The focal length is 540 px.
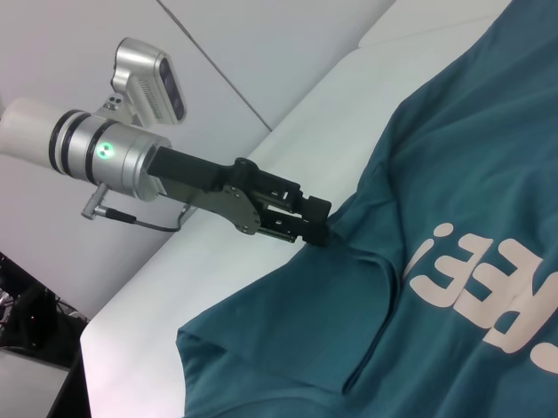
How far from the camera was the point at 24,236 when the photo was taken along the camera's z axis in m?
0.759

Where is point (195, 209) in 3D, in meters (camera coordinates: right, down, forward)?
(-0.131, 0.001, 0.842)

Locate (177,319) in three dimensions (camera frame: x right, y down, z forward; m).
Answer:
(-0.112, 0.122, 0.596)

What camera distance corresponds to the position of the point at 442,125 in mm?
467

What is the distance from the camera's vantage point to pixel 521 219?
32.2cm

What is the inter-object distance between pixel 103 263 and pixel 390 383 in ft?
1.984

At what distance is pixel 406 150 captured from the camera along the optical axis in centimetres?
46.8

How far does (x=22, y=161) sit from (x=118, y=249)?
7.13 inches

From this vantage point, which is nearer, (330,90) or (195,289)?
(195,289)

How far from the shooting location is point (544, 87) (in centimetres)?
40.8

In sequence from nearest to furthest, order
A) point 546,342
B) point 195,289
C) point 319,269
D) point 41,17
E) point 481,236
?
point 546,342 → point 481,236 → point 319,269 → point 195,289 → point 41,17

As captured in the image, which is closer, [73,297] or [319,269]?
[319,269]

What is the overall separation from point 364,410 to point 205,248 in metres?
0.421

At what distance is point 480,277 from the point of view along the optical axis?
0.313 metres

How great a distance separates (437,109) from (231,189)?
219mm

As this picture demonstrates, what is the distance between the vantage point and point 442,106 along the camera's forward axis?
0.494m

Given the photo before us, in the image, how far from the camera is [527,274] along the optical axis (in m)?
0.292

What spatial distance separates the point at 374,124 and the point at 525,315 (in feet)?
1.196

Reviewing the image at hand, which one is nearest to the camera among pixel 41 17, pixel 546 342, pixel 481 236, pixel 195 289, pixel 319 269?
pixel 546 342

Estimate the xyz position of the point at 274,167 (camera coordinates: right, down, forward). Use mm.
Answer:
(-7, -57, 735)

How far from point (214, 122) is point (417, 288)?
571 millimetres

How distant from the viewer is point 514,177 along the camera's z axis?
14.02 inches
